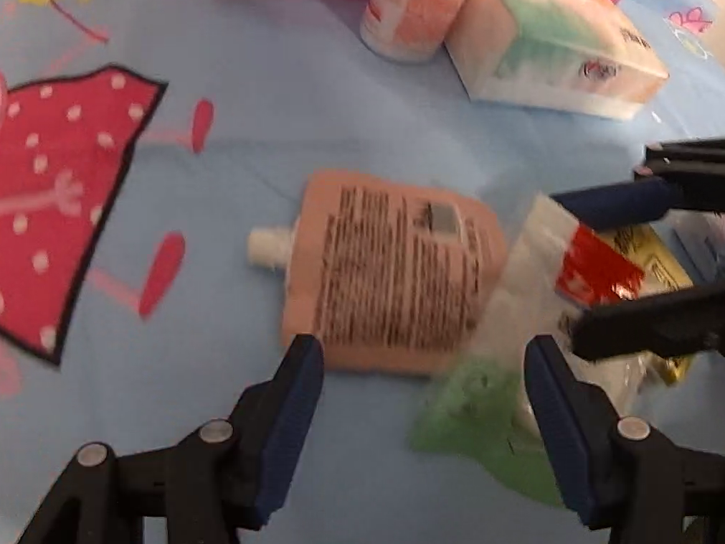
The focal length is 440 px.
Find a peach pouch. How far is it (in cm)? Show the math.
Pixel: (394, 270)
Endpoints: (289, 259), (486, 298)
Apparent span = √((486 − 289)² + (298 − 259)²) = 201 px
Actual span ≈ 6.4 cm
Distance from the camera = focal length × actual span ÷ apparent span = 440 × 6.4 ÷ 201 = 14.0 cm
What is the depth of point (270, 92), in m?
0.173
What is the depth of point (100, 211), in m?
0.121
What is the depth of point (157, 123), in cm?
14.6
